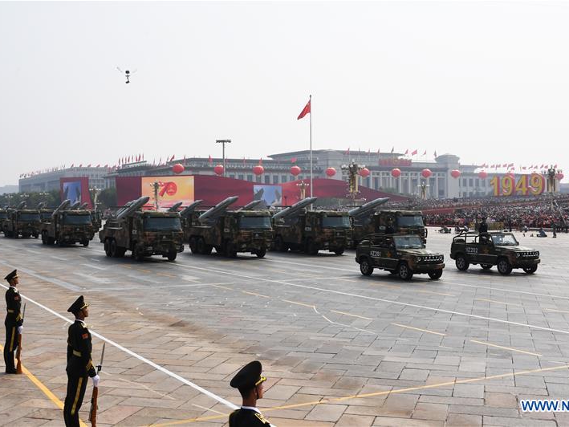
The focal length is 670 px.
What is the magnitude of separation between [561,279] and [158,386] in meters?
17.7

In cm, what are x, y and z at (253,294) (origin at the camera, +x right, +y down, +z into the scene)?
(-94, 245, 2003)

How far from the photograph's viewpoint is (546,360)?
37.6 feet

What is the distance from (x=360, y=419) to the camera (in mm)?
8419

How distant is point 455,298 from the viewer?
1875cm

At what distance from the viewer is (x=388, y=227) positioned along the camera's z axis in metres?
35.0

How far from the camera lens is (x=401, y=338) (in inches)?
527

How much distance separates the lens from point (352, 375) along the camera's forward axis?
10.6 m

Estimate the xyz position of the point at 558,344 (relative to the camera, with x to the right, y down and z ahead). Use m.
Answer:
(5.24, 2.51, 12.71)

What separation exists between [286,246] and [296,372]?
27205 millimetres

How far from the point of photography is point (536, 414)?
8.66 m

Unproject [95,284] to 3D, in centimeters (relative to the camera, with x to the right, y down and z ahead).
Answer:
(-649, 244, 2281)

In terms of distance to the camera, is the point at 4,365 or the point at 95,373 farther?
the point at 4,365

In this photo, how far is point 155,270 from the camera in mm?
27278

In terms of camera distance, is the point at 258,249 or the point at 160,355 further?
the point at 258,249

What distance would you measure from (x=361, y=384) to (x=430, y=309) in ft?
24.3

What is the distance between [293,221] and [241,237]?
5.33m

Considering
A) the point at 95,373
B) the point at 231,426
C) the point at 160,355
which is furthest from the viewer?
the point at 160,355

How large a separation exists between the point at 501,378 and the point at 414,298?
8522mm

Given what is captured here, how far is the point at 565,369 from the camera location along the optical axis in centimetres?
1086

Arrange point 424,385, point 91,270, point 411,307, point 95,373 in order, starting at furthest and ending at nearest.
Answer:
point 91,270
point 411,307
point 424,385
point 95,373

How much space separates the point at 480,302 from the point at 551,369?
23.6 ft

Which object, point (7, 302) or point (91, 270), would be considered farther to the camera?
point (91, 270)
